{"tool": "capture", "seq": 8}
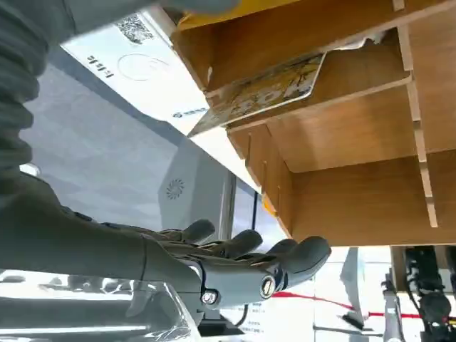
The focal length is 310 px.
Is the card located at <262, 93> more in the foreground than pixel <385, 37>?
yes

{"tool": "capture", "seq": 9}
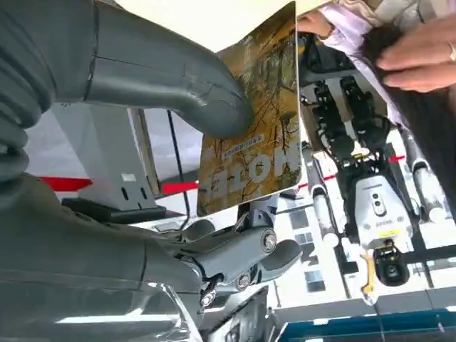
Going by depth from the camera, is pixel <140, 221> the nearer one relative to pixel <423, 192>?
yes

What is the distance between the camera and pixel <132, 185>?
It's about 112.8 centimeters away.

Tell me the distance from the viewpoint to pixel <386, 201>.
The depth is 163.7 centimeters.

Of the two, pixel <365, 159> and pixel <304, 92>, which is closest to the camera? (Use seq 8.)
It's pixel <304, 92>.

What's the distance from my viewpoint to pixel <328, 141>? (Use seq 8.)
Its depth is about 22.4 centimeters.

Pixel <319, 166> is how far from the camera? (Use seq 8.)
Pixel <319, 166> sits about 24.5 centimeters away.

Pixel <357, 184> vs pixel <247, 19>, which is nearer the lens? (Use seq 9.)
That would be pixel <247, 19>.

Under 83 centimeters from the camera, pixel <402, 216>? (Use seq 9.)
no

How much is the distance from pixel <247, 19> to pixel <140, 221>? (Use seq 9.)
Close to 75.5 centimeters.

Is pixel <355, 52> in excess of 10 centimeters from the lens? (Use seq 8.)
yes

